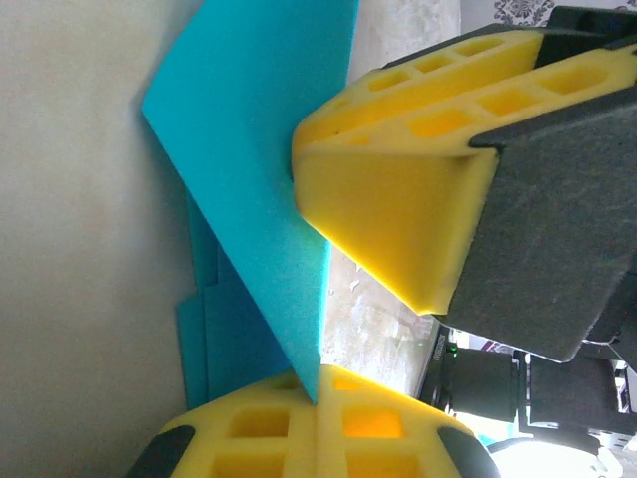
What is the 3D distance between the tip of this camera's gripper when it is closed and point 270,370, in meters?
0.011

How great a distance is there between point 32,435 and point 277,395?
0.038 metres

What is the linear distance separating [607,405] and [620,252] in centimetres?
31.1

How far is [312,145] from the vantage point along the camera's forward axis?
0.257ft

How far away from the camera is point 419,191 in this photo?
6.5cm

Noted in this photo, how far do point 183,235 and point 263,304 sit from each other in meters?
0.022

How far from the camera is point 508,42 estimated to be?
0.300ft

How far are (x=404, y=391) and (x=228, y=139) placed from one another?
0.243m

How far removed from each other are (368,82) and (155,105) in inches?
2.10

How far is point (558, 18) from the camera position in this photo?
10.8cm

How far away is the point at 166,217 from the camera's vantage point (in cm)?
7.6

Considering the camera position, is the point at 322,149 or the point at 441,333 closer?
the point at 322,149

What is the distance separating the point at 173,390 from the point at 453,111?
0.252 feet

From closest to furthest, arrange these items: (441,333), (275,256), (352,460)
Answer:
(352,460)
(275,256)
(441,333)

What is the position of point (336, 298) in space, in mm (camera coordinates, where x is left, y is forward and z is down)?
(-10, 155, 22)

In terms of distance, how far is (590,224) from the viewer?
6.4 cm

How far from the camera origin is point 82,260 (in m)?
0.061

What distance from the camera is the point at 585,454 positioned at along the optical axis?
29.9cm

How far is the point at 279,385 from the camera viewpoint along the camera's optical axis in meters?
0.080

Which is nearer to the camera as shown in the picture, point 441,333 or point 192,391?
point 192,391

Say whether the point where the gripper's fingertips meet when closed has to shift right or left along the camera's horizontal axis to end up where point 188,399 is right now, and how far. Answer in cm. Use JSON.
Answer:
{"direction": "left", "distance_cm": 2.7}

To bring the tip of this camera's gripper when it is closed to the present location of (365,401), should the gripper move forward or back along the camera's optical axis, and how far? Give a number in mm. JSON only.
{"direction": "back", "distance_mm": 21}

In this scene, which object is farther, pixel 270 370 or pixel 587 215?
pixel 270 370

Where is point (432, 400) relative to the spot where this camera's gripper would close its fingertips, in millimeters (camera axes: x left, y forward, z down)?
(-100, 232, 98)

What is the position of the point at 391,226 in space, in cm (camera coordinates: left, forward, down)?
(-1.4, 7.1, -0.3)

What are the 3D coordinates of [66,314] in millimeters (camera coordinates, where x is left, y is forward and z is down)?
(37, 59, 11)

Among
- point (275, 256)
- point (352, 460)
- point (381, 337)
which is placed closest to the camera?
point (352, 460)
